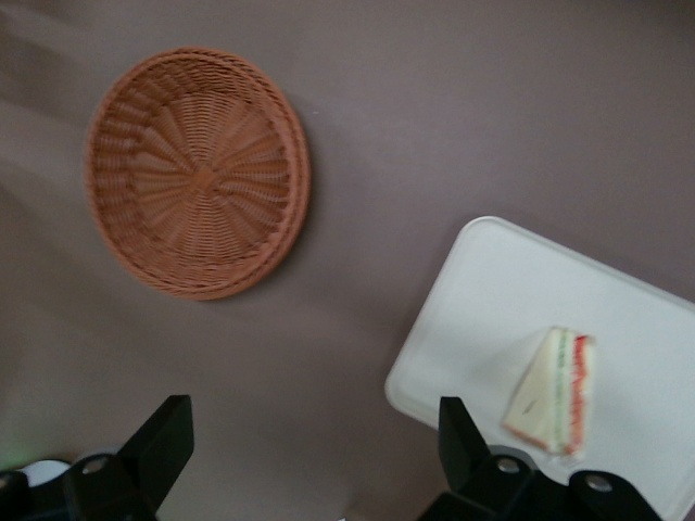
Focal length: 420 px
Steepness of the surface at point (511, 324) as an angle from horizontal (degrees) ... 0
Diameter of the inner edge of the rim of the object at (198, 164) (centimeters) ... 27.2
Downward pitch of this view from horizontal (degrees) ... 78
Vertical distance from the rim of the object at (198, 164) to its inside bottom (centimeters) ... 4.6
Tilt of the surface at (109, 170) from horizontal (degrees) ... 55
